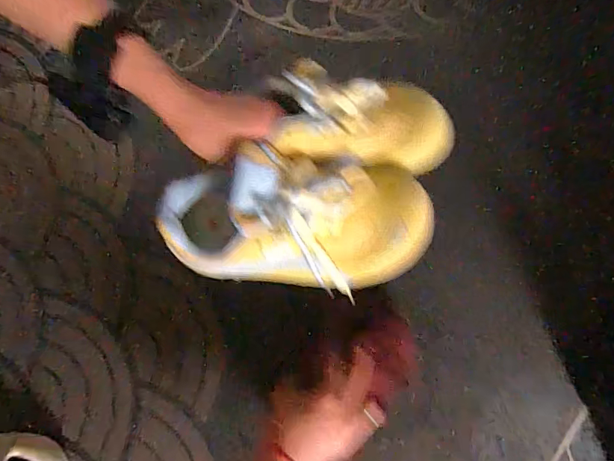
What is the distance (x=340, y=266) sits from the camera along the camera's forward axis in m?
0.36

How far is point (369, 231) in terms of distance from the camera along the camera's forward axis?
35.4 centimetres

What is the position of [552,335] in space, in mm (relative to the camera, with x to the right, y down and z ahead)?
(291, 124, 509)

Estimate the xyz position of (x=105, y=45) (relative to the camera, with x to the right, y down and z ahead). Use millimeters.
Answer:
(-156, -144, 323)

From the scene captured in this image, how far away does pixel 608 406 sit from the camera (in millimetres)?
480

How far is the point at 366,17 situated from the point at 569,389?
0.56 meters

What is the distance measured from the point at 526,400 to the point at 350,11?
0.58 metres

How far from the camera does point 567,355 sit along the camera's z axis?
503mm

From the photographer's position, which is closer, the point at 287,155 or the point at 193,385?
the point at 287,155

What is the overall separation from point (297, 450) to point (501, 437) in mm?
246

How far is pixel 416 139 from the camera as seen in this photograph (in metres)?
0.38

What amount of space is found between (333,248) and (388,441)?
0.28 metres

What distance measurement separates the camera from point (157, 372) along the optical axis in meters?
0.53

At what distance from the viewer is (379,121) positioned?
369 millimetres

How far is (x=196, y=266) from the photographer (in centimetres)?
38.2

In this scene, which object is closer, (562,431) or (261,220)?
(261,220)

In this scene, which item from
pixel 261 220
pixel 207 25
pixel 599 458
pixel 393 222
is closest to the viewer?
pixel 261 220

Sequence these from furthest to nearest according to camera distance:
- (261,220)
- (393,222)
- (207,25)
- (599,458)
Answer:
(207,25) > (599,458) > (393,222) > (261,220)

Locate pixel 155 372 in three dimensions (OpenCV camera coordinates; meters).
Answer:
(-0.188, 0.176, 0.525)

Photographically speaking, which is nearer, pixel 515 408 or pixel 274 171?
pixel 274 171

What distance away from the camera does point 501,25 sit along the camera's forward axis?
572mm

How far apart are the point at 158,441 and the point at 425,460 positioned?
30.8 cm

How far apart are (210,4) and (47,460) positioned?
0.63 m
